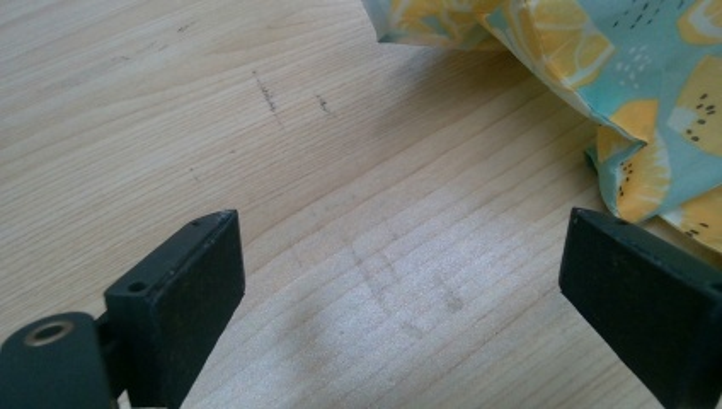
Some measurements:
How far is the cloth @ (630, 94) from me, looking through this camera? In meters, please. about 0.128 m
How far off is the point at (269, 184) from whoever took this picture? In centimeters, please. about 15.1 cm
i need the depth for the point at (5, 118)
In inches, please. about 7.3 in
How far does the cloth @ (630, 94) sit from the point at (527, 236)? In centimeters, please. about 6.1 cm
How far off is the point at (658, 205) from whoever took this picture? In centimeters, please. about 12.4 cm
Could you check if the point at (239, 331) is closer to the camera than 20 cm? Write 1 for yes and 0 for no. 1
